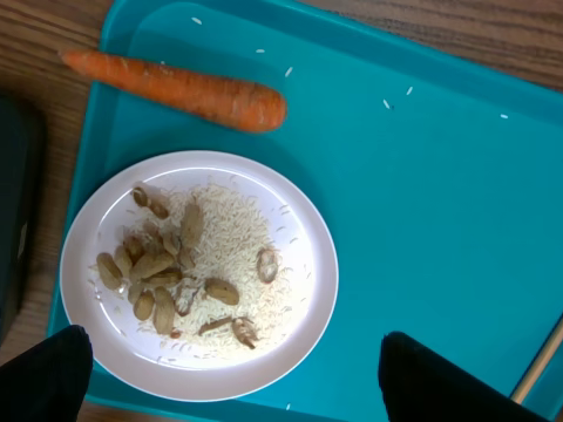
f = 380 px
fingertip line-up move for the orange carrot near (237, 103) ... 0.1 cm right, 3.2 cm up.
end effector tip to the plate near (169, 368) distance ... 21.8 cm.
the orange carrot approach depth from the fingertips ... 15.2 cm.
